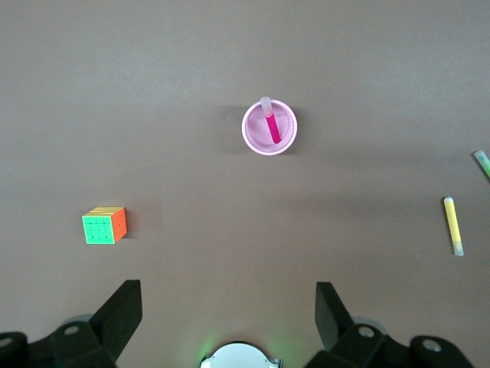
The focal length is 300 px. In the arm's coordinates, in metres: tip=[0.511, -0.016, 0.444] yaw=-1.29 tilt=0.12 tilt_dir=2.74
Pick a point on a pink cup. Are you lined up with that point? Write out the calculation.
Pink cup: at (256, 132)
Spot straight below the gripper: (258, 178)
Error right in the image ≈ -0.003 m
Error up in the image ≈ 0.091 m
Image right, in the arm's axes = (cos(yaw), sin(yaw)) = (cos(-1.29), sin(-1.29)) = (0.277, -0.961)
Image up, in the arm's axes = (-sin(yaw), cos(yaw)) = (0.961, 0.277)
Move = error right × image right + error up × image up = -0.003 × (0.277, -0.961) + 0.091 × (0.961, 0.277) = (0.087, 0.028) m
Goal = tip + move = (0.511, -0.016) + (0.087, 0.028) = (0.598, 0.012) m
Length of the move = √(0.087² + 0.028²) = 0.091 m
Lined up (within 0.02 m)? 0.091 ≥ 0.02, so no
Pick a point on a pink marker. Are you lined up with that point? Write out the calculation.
Pink marker: at (266, 103)
Spot straight below the gripper: (258, 178)
Error right in the image ≈ 0.018 m
Error up in the image ≈ 0.135 m
Image right, in the arm's axes = (cos(yaw), sin(yaw)) = (cos(-1.29), sin(-1.29)) = (0.277, -0.961)
Image up, in the arm's axes = (-sin(yaw), cos(yaw)) = (0.961, 0.277)
Move = error right × image right + error up × image up = 0.018 × (0.277, -0.961) + 0.135 × (0.961, 0.277) = (0.135, 0.020) m
Goal = tip + move = (0.511, -0.016) + (0.135, 0.020) = (0.646, 0.004) m
Length of the move = √(0.135² + 0.020²) = 0.136 m
Lined up (within 0.02 m)? 0.136 ≥ 0.02, so no
